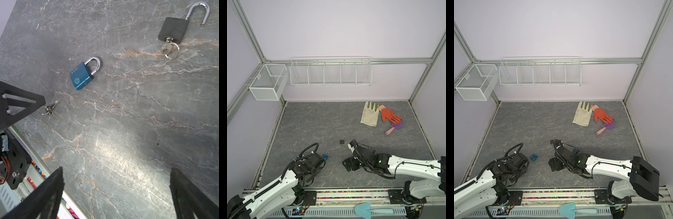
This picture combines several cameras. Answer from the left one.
1. What's the left-right and up-down distance between where the gripper is pointing and the shut blue padlock seen at (84, 76) (inches)?
2.1 left, 1.3 up
2. What's the left-right and up-down distance between where the gripper is pointing and the black padlock seen at (173, 31) (inches)?
3.2 right, 3.8 up
3. fingertips to the key seen at (50, 108) under 6.6 inches? True or false?
False.
4. how far away is the shut blue padlock seen at (84, 76) from the camera in this shot
Answer in inches. Digits only.
8.6
